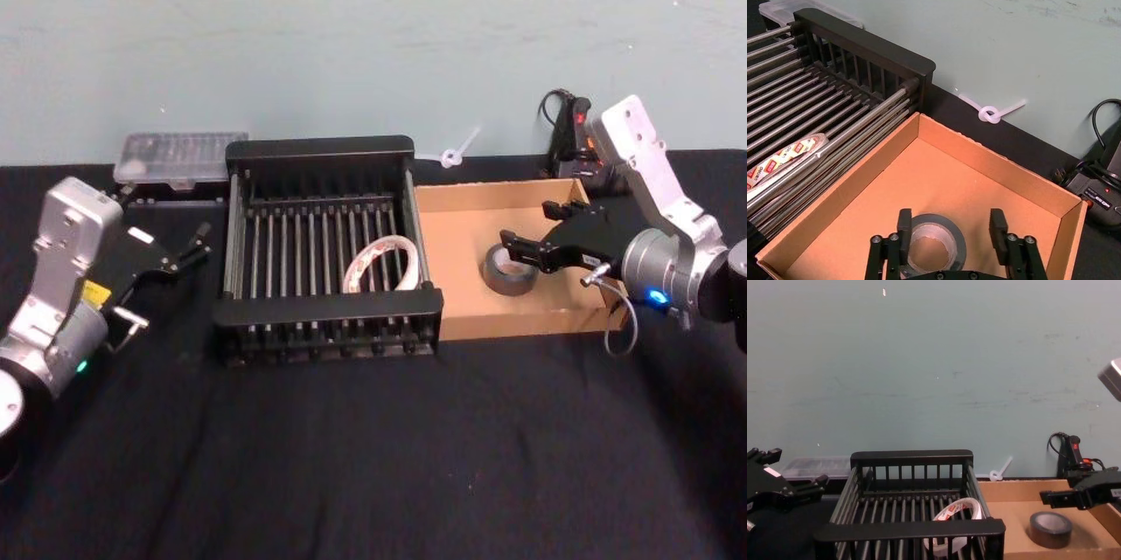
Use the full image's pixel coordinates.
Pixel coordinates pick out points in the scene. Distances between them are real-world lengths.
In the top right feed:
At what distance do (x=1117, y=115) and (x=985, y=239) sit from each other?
0.185 meters

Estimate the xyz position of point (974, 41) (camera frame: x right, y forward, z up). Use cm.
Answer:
(5.0, 31.3, 12.0)

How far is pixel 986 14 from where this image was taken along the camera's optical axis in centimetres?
28.5

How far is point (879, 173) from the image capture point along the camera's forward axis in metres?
0.280

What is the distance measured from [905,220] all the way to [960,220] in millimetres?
101

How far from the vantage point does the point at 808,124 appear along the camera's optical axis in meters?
0.319

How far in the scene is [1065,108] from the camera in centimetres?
29.0

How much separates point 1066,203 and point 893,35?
329 mm

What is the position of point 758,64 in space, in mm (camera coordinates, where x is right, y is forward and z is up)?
(-219, 328, 95)

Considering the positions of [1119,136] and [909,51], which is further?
[909,51]

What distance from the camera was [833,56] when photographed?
0.352 meters

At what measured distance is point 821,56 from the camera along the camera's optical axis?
1.213 feet

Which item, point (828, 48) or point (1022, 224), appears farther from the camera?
point (828, 48)

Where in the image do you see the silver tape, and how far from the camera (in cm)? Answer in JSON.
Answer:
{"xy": [931, 245], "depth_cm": 23.6}

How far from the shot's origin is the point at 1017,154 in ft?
1.047

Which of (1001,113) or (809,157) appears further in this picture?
(1001,113)

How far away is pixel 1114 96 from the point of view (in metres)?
0.251
